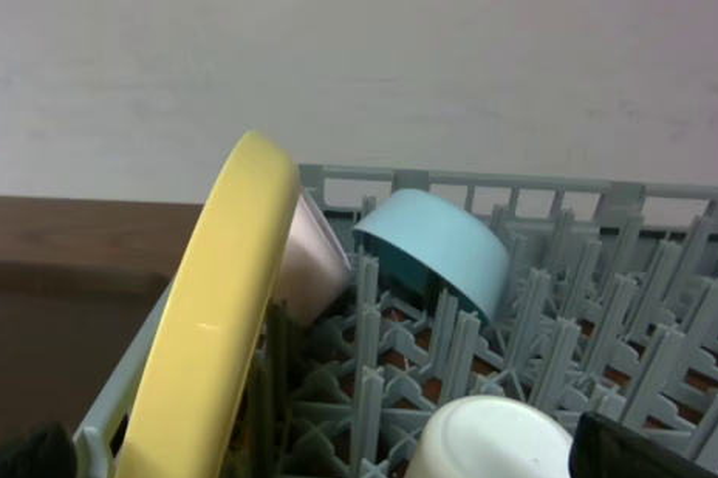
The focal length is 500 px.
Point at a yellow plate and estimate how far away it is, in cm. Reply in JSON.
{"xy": [191, 385], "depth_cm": 12.9}
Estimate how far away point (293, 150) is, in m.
0.584
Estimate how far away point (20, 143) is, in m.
0.596
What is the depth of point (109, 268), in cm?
47.2
